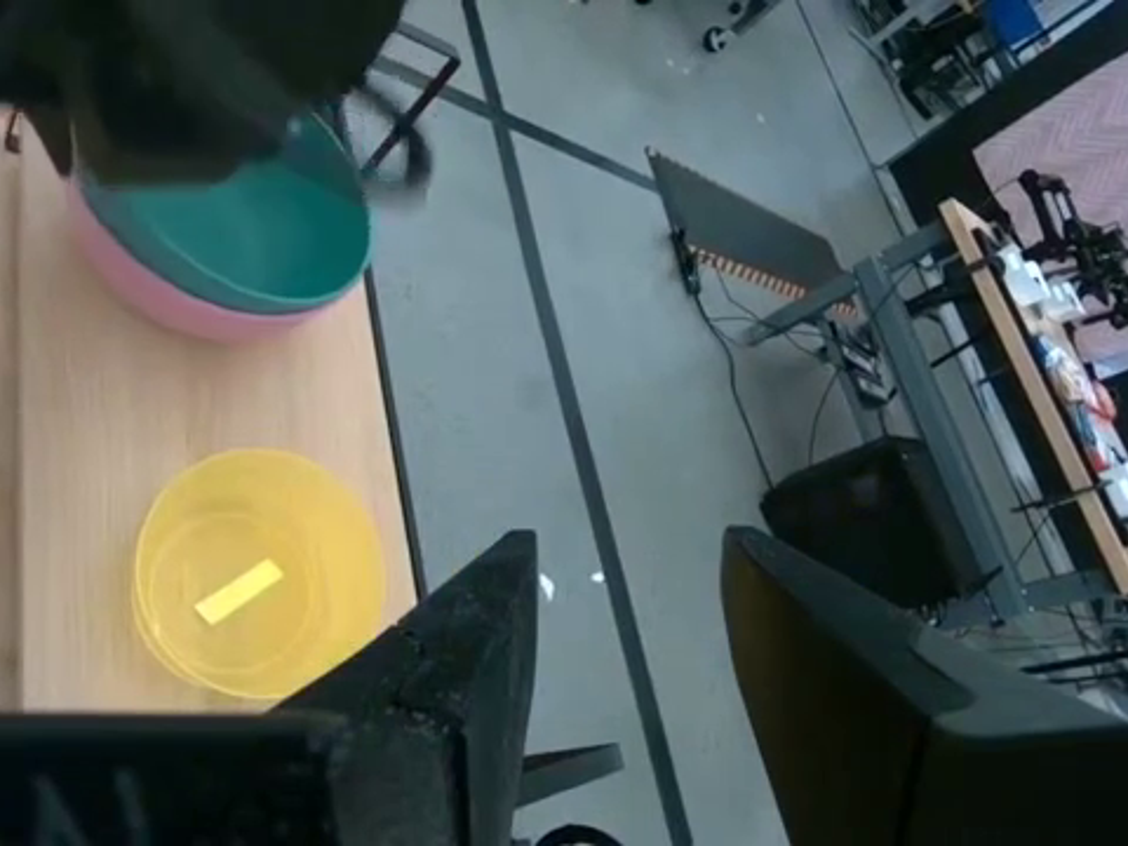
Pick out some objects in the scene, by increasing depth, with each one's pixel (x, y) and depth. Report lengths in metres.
pink bowl: [153, 297]; 0.357 m
wooden workbench: [113, 403]; 0.373 m
yellow bowl: [259, 574]; 0.388 m
teal bowl: [290, 233]; 0.434 m

